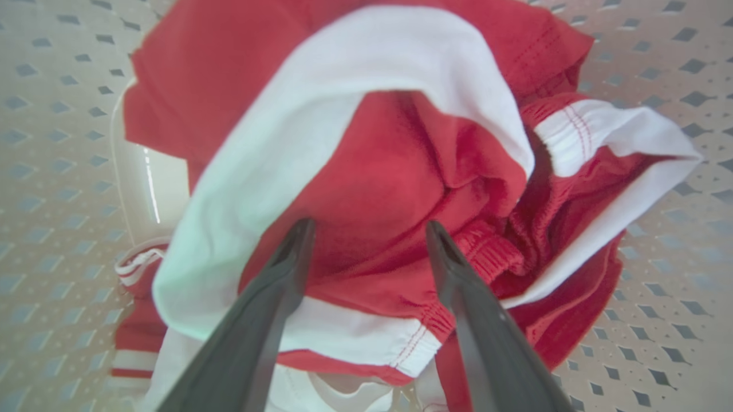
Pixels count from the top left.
**What's the camera's distance to the point at (628, 375)?**
The point at (628, 375) sits about 12.5 cm away.

**Between the point at (141, 218) and the point at (130, 327), which is nearer the lens?**
The point at (130, 327) is the nearer one.

**Straight-line distance, the point at (657, 327) to the point at (562, 139)?**
Best guess: 10.6 cm.

**Compute the depth of the point at (562, 139) in camera coordinates.**
I'd estimate 9.8 cm.

**What's the distance from my viewpoint to the point at (657, 327)?**
12.3 cm from the camera.

**Less than 30 cm between the lens and the point at (101, 172)? Answer yes or no.**
yes

**Estimate how far from the lens the point at (108, 341) is.**
Roughly 13.1 cm from the viewpoint.

